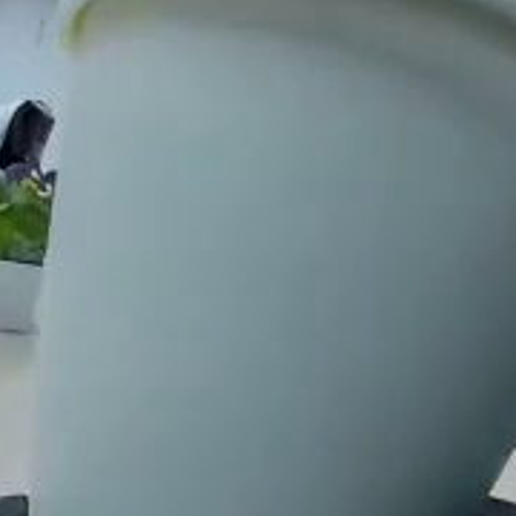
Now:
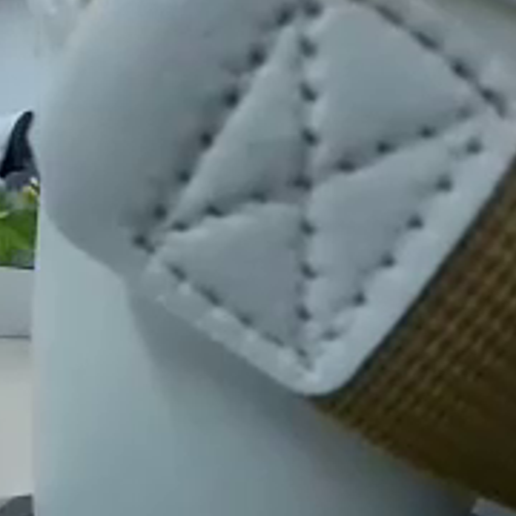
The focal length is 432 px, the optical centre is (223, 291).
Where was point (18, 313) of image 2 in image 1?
[14, 308]
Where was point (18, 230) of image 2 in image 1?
[16, 223]
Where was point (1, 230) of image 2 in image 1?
out of view
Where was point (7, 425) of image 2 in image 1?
[0, 427]
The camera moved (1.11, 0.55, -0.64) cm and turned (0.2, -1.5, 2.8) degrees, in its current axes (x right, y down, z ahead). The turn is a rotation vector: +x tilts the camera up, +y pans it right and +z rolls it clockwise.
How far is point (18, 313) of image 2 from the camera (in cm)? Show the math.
Same point in image 1: (14, 308)
Lens distortion: too large to triangulate
Depth ≈ 39.1 cm
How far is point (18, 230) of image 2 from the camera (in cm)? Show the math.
Same point in image 1: (16, 223)
Lens distortion: too large to triangulate
Depth ≈ 38.0 cm
